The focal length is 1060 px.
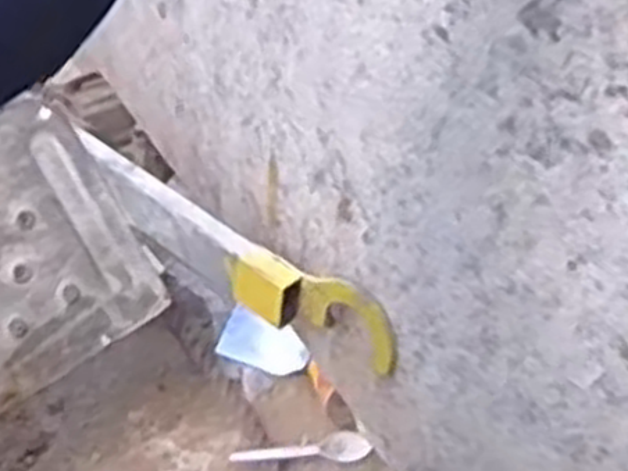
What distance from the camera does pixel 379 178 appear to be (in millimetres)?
794

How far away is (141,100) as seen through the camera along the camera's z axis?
122.0 centimetres

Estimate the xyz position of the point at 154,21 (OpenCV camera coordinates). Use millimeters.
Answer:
(-166, -223, 1097)

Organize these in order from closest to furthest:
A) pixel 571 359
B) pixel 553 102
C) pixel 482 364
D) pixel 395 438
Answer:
pixel 553 102 < pixel 571 359 < pixel 482 364 < pixel 395 438

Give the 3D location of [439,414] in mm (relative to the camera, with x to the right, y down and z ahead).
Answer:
(94, 139, 849)

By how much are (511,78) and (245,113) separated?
392 mm

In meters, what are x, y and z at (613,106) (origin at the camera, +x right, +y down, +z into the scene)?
(0.144, -0.063, 0.555)

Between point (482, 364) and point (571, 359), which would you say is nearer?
point (571, 359)

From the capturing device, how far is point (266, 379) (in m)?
1.151

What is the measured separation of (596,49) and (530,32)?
0.048 m

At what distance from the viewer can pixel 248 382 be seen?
44.96 inches

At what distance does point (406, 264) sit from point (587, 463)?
0.630 feet

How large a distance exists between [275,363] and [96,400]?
198 millimetres

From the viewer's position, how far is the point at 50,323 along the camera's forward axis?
95.6 cm

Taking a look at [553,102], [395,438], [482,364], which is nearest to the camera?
[553,102]

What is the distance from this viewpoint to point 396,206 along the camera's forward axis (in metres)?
0.785

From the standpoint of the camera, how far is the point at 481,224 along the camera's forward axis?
697mm

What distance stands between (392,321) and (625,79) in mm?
355

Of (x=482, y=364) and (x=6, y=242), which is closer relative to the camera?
(x=482, y=364)

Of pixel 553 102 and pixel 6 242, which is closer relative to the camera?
pixel 553 102

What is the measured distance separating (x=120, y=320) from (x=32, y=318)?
8.3 cm

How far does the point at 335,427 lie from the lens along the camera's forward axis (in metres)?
1.101

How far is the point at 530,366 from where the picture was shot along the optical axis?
70.8 cm
